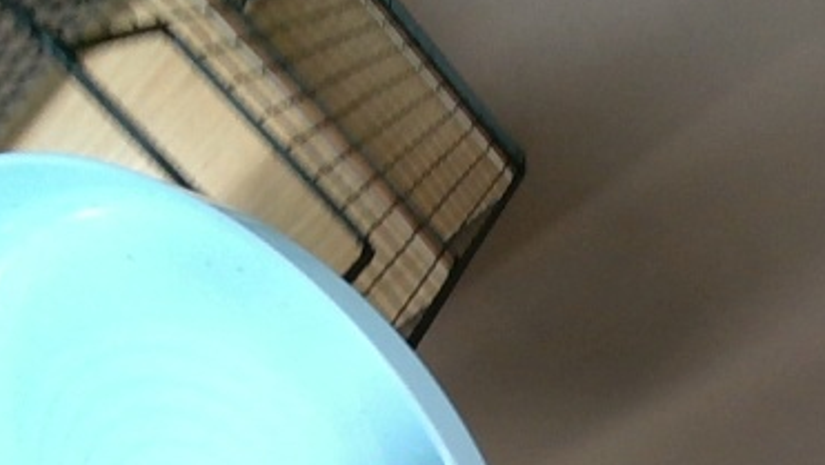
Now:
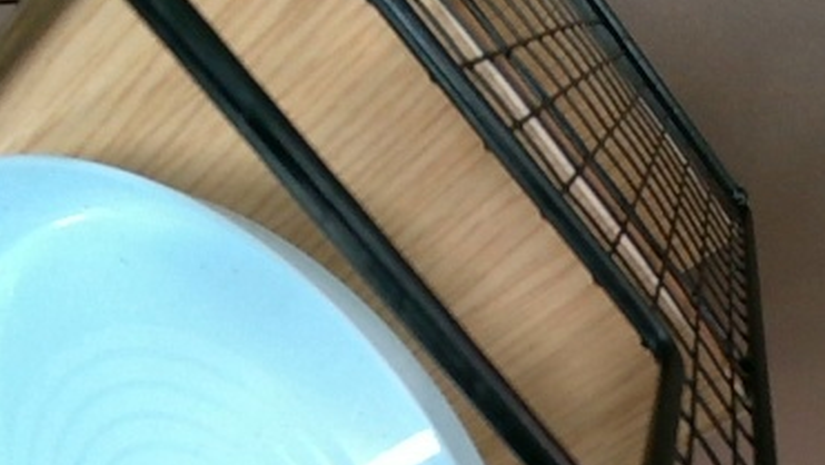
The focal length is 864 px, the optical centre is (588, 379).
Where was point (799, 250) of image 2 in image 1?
[566, 193]
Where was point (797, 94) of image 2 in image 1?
[551, 88]
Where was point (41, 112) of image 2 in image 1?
[57, 130]
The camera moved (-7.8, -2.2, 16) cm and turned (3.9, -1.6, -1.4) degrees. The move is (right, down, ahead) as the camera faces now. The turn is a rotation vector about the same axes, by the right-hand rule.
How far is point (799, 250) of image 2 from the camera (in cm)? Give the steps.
Match in image 1: (566, 193)
Lens distortion: small
Corrected for the turn = (566, 193) rotated by (-3.9, 1.6, 1.4) degrees = (594, 254)
Parallax in x = 594 - 799 = -205 px
Pixels from centre = 594 - 588 = 6 px
Depth = (focal length × move right - pixels from centre × move ahead) / parallax = (864 × (-7.8) - 6 × 16) / (-205) = (-6739.2 - 96) / (-205) = -6835.2 / (-205) = 33.3 cm
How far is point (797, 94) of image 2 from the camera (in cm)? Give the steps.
Match in image 1: (551, 88)
Lens distortion: small
Corrected for the turn = (551, 88) rotated by (-3.9, 1.6, 1.4) degrees = (582, 152)
Parallax in x = 582 - 797 = -215 px
Pixels from centre = 582 - 588 = -6 px
Depth = (focal length × move right - pixels from centre × move ahead) / parallax = (864 × (-7.8) - (-6) × 16) / (-215) = (-6739.2 - (-96)) / (-215) = -6643.2 / (-215) = 30.9 cm
